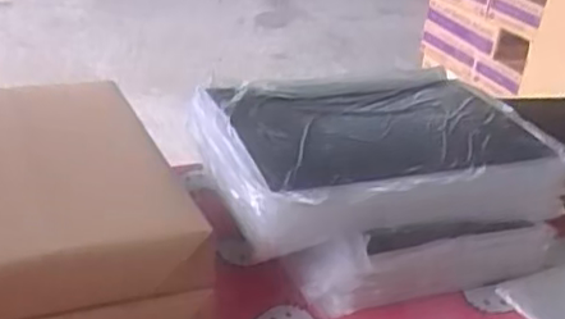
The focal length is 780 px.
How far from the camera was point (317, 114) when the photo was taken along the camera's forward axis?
1060 mm

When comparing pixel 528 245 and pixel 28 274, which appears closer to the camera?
pixel 28 274

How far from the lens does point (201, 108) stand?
3.333 ft

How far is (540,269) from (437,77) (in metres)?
0.373

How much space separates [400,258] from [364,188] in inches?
3.41

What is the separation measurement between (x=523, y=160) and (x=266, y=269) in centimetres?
35.9

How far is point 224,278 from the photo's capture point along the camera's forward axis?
2.851 feet

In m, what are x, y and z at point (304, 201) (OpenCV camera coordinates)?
(0.024, 0.045, 0.828)

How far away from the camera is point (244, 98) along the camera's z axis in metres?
1.046

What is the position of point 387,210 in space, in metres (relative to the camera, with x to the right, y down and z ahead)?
(0.121, 0.059, 0.901)

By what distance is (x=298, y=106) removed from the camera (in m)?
1.069

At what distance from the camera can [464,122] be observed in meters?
1.077

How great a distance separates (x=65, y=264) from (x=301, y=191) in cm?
27.8

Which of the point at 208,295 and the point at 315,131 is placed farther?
the point at 315,131

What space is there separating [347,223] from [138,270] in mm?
265

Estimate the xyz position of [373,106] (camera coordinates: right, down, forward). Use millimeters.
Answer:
(125, -72, 1079)

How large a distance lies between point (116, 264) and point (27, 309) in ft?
0.295

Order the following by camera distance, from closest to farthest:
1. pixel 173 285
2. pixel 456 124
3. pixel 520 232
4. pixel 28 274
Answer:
pixel 28 274 < pixel 173 285 < pixel 520 232 < pixel 456 124

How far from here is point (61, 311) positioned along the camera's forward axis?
2.362 feet

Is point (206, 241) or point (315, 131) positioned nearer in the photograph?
point (206, 241)

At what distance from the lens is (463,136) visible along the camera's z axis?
41.66 inches

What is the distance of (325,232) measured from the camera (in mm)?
873

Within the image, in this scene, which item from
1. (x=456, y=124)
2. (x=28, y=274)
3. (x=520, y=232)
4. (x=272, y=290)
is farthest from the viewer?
(x=456, y=124)
